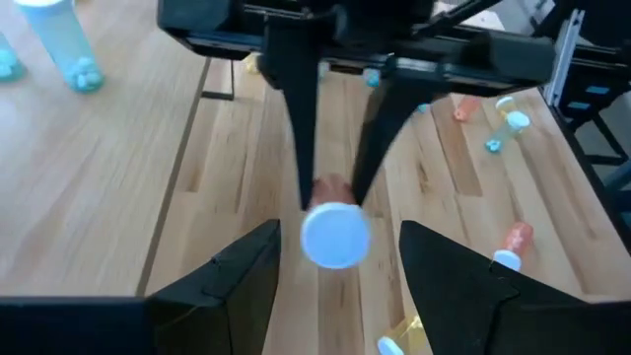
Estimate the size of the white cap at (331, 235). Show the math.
True size ≈ 2.6 cm
Edge pixels: (301, 235), (369, 235)
Size in the image = 369 - 301 = 68 px
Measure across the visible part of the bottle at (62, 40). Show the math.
True size ≈ 2.3 cm
Edge pixels: (48, 50), (82, 28)
Size in the image = sqrt((82 - 48)^2 + (50 - 28)^2) = 40 px
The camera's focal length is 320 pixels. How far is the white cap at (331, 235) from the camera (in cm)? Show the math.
Distance from the camera = focal length * true size / size in the image = 320 * 2.6 / 68 = 12.2 cm
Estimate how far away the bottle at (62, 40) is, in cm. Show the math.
Distance from the camera = focal length * true size / size in the image = 320 * 2.3 / 40 = 18.4 cm
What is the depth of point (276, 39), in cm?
14.7
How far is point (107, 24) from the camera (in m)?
0.255
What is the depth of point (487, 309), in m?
0.063
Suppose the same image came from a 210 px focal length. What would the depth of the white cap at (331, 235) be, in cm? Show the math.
Distance from the camera = focal length * true size / size in the image = 210 * 2.6 / 68 = 8.0 cm
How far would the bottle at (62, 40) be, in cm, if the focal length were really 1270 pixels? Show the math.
Distance from the camera = focal length * true size / size in the image = 1270 * 2.3 / 40 = 73.0 cm
